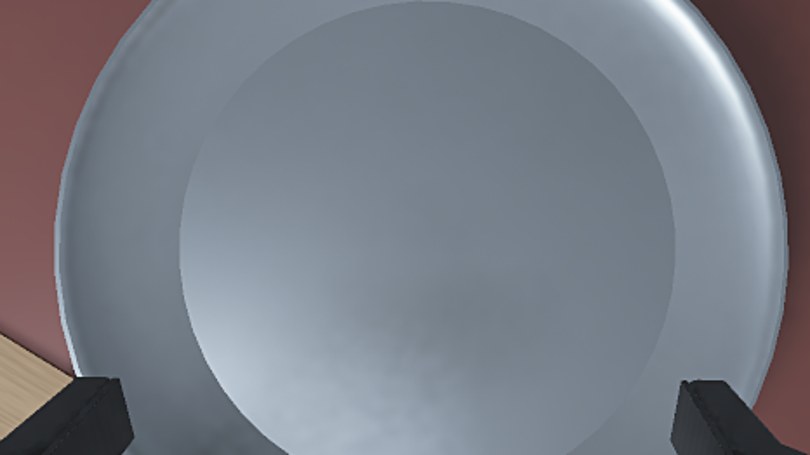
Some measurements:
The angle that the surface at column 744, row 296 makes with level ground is 28 degrees.
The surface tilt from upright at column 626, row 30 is 68 degrees.
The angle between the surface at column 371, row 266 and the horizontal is 0 degrees.
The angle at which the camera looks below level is 86 degrees.
